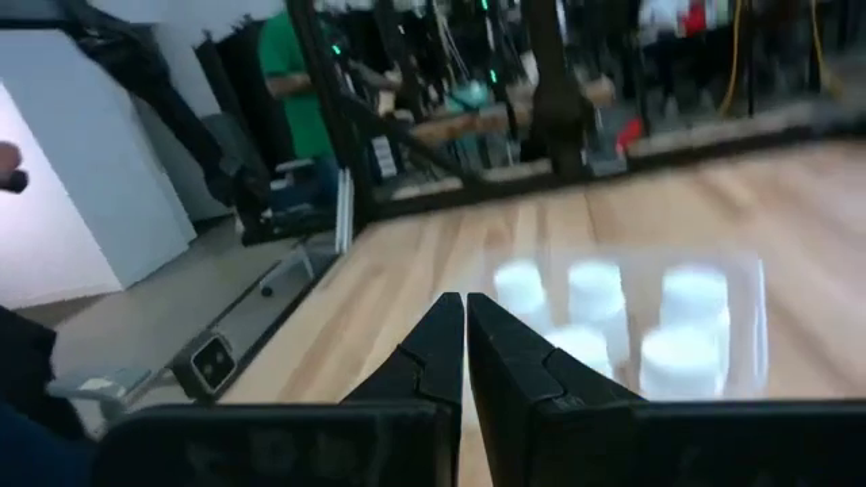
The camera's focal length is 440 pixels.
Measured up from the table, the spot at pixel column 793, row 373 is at 0.0 cm.
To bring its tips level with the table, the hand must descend 19.2 cm.
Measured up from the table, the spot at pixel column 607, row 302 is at 6.8 cm.
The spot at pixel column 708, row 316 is 7.3 cm above the table.
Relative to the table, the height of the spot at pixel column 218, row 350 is 4.0 cm.
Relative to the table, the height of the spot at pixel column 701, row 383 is 7.5 cm.
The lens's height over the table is 25.3 cm.
